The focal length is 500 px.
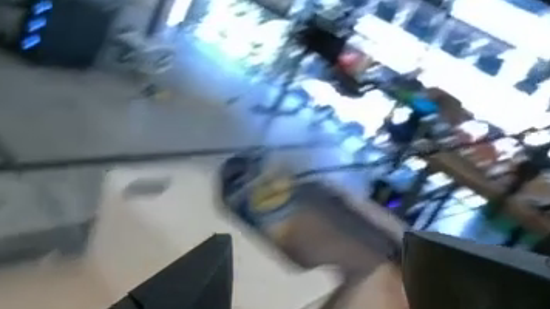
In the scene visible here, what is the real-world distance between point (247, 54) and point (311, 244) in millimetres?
3602

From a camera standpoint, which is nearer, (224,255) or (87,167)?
(224,255)

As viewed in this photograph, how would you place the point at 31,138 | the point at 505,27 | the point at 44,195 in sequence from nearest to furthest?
1. the point at 44,195
2. the point at 31,138
3. the point at 505,27

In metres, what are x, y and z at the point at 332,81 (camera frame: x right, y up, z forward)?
(0.457, 0.579, 3.993)

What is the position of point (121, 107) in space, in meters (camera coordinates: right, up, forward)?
(-0.958, 0.292, 3.117)

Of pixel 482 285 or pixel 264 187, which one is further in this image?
pixel 264 187

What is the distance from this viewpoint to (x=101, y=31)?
322.9 centimetres

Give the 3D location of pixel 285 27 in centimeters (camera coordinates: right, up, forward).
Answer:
(7.8, 101.1, 401.4)

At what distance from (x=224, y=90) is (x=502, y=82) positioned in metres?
2.158

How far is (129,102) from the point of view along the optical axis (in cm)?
326.4

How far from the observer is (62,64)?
312.3 centimetres

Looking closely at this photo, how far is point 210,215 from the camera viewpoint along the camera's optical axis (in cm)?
52.0

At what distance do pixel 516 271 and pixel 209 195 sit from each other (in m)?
0.464

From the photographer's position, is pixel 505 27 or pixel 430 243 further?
pixel 505 27

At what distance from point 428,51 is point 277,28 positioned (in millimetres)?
1204

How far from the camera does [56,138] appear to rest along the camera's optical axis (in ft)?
7.749

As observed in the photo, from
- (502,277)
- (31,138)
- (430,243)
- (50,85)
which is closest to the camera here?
(502,277)

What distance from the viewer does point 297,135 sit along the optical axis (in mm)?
3940

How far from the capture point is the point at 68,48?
309.6 cm

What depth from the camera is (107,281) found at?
0.419 metres

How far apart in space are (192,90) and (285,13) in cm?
95.8

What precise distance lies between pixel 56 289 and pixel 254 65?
3843mm

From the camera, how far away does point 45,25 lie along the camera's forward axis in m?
2.904
